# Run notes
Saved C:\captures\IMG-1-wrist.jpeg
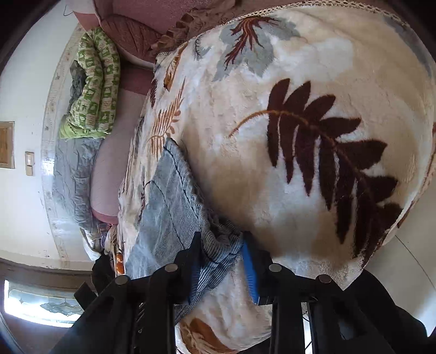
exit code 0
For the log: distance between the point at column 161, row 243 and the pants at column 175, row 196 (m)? roughly 0.073 meters
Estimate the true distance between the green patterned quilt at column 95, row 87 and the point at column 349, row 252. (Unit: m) roughly 0.701 meters
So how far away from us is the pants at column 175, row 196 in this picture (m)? roughly 0.172 meters
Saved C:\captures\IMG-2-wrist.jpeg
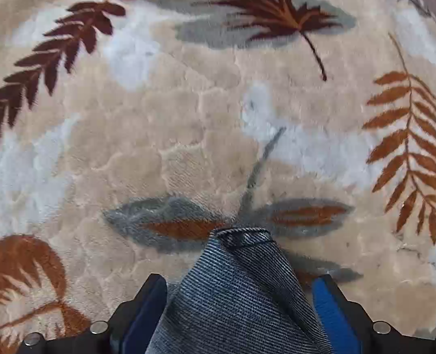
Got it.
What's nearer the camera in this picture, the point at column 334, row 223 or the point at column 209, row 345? the point at column 209, row 345
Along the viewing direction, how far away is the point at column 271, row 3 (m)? roughly 0.162 meters
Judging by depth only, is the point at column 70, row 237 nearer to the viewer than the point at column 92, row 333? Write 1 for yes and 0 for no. 0
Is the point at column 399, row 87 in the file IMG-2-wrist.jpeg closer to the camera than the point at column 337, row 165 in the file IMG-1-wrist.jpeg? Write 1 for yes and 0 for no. 0
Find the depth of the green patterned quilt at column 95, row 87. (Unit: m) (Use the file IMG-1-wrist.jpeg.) roughly 0.366 meters
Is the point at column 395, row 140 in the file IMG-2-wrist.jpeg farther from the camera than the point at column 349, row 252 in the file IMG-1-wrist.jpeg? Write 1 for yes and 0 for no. 1
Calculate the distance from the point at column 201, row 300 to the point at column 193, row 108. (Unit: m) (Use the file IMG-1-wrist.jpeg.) roughly 0.225 meters
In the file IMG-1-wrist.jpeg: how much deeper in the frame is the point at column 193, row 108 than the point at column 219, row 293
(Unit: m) roughly 0.060 meters
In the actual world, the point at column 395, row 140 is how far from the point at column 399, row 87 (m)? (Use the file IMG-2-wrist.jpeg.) roughly 0.052 meters
